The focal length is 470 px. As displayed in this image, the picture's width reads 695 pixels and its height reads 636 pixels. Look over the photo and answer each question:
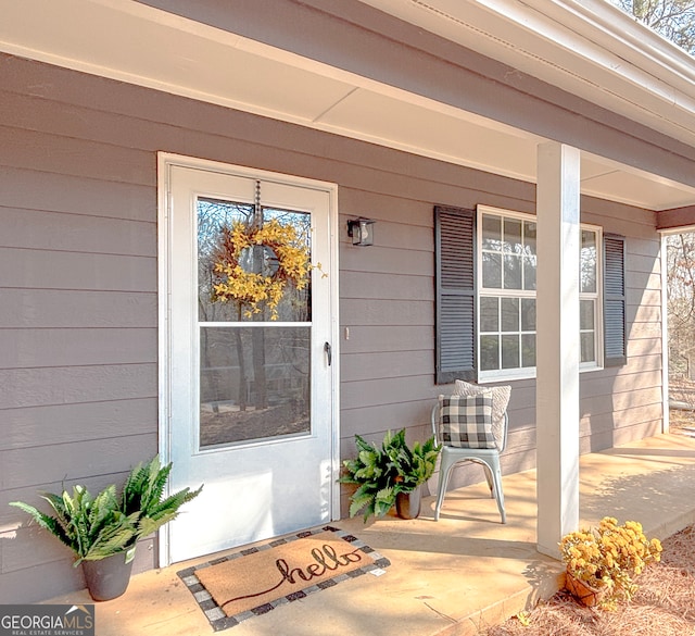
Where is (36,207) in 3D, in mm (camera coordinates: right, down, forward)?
(-1358, -484, 2053)

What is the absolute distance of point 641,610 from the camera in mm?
2107

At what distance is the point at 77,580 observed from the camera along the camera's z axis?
2119 mm

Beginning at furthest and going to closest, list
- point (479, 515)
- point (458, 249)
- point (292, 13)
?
point (458, 249)
point (479, 515)
point (292, 13)

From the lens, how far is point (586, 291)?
15.2ft

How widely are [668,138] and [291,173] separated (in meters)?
2.31

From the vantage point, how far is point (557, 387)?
2.35 meters

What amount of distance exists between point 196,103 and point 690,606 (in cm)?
337

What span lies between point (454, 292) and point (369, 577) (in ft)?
6.59

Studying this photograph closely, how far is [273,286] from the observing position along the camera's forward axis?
2631 millimetres

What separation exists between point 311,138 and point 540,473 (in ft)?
7.41

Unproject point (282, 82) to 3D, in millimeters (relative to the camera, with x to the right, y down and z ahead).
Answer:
(-312, -1138, 2271)

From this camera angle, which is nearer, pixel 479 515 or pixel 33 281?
pixel 33 281

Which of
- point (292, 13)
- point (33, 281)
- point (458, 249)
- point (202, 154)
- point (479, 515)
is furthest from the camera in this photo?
point (458, 249)

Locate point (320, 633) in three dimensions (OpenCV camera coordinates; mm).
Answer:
(-103, 1215, 1814)

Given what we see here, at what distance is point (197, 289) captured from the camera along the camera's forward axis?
2451 millimetres

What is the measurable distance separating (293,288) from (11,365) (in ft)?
4.57

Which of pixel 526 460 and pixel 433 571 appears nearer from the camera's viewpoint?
pixel 433 571

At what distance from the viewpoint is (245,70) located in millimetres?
2156

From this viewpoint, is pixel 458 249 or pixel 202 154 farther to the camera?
pixel 458 249

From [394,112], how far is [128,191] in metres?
1.47

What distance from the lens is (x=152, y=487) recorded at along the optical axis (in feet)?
7.05

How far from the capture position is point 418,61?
1.89 meters
